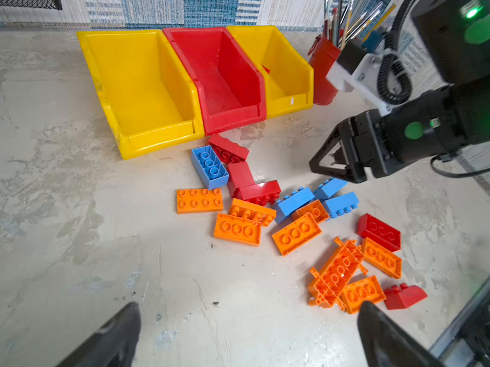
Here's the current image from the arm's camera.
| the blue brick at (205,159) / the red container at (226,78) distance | 20.6cm |
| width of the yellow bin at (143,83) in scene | 12.3cm |
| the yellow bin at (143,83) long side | 18.3cm |
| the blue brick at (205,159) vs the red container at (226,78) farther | the red container |
